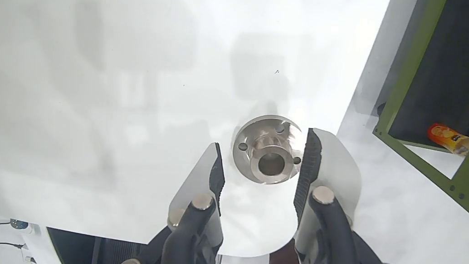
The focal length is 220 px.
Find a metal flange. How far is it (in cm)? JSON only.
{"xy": [269, 162], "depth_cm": 15.0}
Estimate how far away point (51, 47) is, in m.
0.13
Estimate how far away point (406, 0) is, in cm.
64.5
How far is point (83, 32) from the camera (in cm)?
12.8
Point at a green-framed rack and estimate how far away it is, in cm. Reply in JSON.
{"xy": [409, 66], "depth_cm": 60.9}
